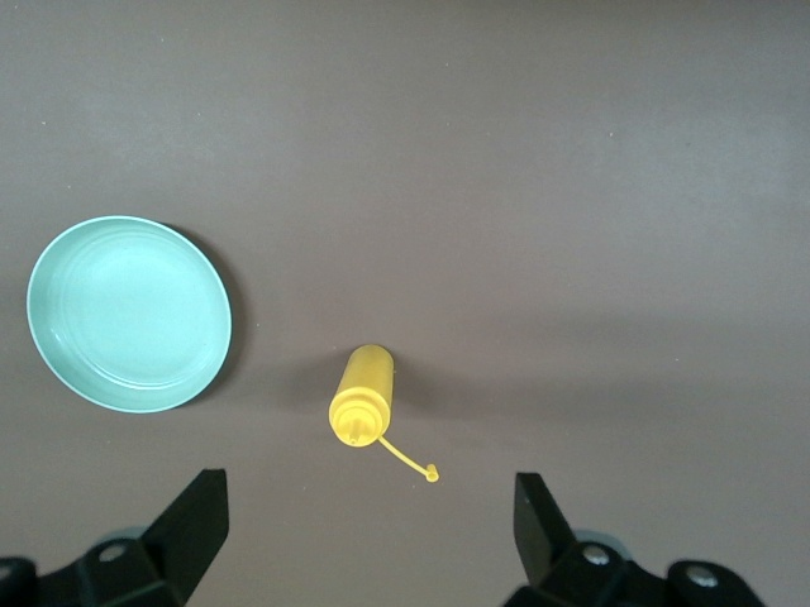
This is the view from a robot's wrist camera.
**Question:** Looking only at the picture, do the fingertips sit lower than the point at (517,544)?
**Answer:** No.

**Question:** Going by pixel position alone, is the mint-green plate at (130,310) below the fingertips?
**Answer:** No.

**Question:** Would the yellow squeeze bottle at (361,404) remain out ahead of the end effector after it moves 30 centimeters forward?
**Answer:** No.

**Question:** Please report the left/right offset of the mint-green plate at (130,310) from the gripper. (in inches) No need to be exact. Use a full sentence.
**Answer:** Seen from the wrist camera, the mint-green plate at (130,310) is offset from the fingertips by 11 inches left.

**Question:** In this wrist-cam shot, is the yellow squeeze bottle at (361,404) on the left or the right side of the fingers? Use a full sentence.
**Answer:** The lateral correction needed for the yellow squeeze bottle at (361,404) is to the left.

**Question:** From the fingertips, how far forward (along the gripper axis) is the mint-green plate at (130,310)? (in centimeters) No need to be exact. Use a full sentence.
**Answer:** Only counting the approach direction, the mint-green plate at (130,310) is forward of the fingertip plane by 34 centimeters.

